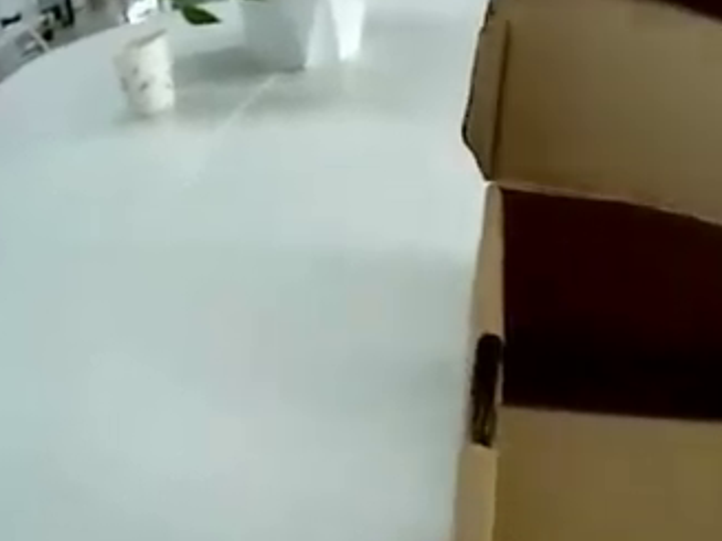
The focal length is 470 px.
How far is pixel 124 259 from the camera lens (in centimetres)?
28.5

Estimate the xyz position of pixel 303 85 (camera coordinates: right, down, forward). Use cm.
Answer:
(-6.6, -19.2, 45.8)

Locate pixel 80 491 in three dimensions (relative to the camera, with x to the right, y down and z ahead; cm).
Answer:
(-13.9, 9.2, 17.3)

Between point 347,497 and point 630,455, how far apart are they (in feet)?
0.374

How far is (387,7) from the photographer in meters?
0.727

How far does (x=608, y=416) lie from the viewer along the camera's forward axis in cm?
16.5

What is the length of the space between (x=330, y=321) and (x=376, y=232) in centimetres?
6.9

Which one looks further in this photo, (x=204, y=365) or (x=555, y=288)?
(x=204, y=365)

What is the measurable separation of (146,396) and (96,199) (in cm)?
22.4

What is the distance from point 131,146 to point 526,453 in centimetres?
43.3

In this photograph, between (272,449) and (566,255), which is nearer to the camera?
(566,255)

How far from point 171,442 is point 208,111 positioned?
351 millimetres

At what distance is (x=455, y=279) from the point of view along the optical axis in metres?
0.241

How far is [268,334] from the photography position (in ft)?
0.741

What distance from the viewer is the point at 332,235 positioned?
0.276 m

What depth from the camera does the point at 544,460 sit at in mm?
156

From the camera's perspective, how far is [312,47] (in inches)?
18.49

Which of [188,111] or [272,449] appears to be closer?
[272,449]

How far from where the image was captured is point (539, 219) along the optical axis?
0.148 m

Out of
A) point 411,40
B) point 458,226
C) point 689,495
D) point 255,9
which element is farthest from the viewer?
point 411,40

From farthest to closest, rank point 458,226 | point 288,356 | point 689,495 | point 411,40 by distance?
point 411,40 → point 458,226 → point 288,356 → point 689,495

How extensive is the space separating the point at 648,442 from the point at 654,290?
0.209ft

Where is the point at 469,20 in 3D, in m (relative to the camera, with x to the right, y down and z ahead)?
(0.143, -0.394, 0.642)
